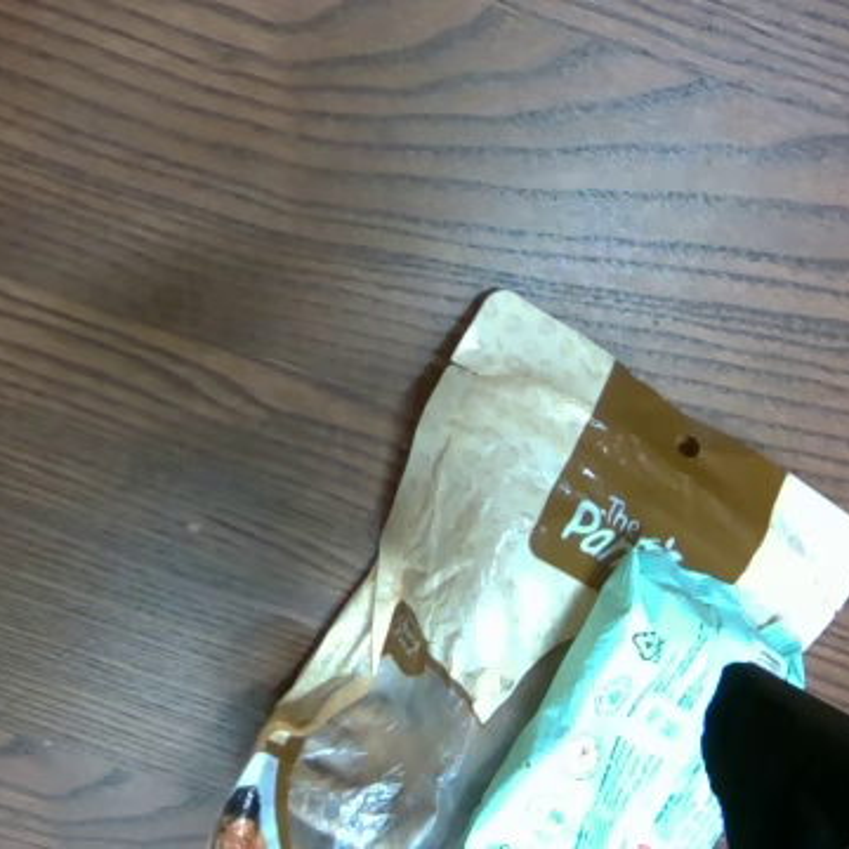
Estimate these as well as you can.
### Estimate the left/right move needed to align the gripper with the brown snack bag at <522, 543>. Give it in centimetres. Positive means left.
-5.4

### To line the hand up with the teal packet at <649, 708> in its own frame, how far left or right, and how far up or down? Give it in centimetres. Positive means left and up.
(-9.0, -9.3)

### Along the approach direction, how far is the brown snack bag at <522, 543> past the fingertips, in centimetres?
11.0

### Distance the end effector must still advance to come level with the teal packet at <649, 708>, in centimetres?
8.6

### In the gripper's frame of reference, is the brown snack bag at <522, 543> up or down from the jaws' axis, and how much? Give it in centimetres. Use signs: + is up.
-5.3

